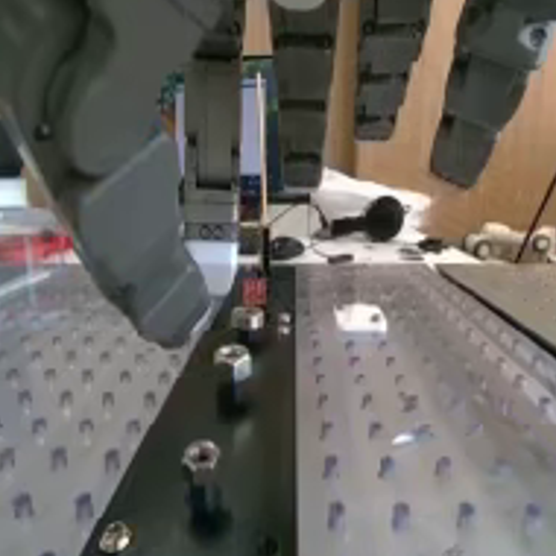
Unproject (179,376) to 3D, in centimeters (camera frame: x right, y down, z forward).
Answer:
(-5.7, 4.3, 23.4)

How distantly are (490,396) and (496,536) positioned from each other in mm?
99

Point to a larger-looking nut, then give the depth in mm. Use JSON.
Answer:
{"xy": [232, 361], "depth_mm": 206}

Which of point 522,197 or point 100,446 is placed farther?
point 522,197

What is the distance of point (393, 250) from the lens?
102.3 cm

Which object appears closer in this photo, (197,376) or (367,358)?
(197,376)

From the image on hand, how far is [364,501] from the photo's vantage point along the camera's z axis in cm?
15.7

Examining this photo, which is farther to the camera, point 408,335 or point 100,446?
point 408,335

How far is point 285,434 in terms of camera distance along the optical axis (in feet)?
0.60

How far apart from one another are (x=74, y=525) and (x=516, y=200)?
3268mm

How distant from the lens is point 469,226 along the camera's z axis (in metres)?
2.74

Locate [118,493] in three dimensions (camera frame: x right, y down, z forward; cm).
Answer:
(-6.0, 6.1, 15.0)

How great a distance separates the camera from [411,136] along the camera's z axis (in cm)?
265.4

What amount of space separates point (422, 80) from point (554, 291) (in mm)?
2478

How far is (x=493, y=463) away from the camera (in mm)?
176

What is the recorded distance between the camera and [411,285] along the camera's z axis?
0.45 metres

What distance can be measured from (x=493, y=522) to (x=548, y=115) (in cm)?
329.9

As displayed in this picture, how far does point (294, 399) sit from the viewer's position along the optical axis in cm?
21.0

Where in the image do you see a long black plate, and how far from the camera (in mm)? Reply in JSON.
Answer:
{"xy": [171, 542], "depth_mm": 131}
